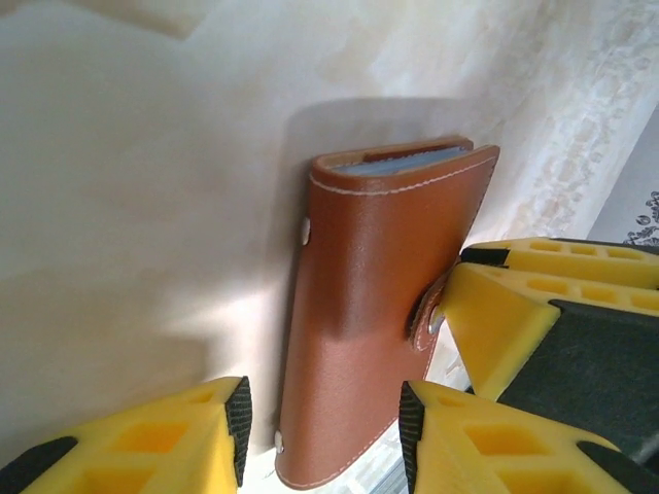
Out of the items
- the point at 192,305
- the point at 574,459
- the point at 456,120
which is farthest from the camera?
the point at 456,120

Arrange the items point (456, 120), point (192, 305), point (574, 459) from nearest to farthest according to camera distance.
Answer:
point (574, 459) < point (192, 305) < point (456, 120)

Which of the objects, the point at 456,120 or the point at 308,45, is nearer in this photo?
the point at 308,45

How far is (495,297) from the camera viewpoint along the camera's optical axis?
0.110 metres

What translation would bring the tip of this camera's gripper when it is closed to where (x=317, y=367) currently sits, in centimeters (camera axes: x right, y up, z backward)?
(-0.2, 0.5, -0.8)

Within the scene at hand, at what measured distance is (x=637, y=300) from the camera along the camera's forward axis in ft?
0.338

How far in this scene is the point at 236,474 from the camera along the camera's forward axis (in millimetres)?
82

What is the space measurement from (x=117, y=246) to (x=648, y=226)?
653 millimetres

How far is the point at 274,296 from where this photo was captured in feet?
0.326

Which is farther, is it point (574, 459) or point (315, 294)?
point (315, 294)

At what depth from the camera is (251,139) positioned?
0.241ft

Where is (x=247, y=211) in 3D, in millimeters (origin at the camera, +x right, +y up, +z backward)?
(-15, 8, -81)

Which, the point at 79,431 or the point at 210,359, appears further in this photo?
the point at 210,359

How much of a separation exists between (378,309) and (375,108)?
0.161 ft

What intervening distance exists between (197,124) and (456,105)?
0.086m

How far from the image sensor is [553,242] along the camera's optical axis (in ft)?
0.484

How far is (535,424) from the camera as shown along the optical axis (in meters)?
0.068

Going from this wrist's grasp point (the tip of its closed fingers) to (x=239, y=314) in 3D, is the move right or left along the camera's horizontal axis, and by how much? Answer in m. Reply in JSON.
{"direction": "left", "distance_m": 0.020}

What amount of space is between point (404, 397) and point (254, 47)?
0.076 meters

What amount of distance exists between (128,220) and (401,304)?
0.247 ft

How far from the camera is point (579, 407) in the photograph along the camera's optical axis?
0.098 meters

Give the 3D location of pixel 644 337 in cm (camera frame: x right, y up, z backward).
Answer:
(7.0, -1.9, -8.7)

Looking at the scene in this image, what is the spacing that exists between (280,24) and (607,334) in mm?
94

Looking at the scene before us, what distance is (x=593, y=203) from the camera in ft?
1.396

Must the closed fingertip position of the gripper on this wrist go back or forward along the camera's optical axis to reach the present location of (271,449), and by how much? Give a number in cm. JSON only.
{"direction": "forward", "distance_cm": 4.1}

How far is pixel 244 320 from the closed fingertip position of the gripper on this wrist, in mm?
26

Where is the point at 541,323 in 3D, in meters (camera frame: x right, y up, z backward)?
(0.053, -0.018, -0.097)
